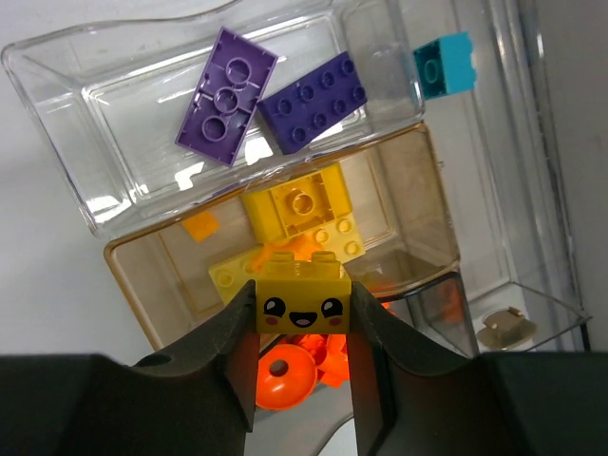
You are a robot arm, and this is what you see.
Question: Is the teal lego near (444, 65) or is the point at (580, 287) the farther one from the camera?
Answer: the point at (580, 287)

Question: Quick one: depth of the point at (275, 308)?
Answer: about 12.5 cm

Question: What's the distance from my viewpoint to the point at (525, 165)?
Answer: about 28.2 cm

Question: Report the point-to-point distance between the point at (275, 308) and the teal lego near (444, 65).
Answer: about 17.2 cm

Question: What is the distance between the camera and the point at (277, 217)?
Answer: about 21.4 cm

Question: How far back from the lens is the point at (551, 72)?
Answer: about 29.4 cm

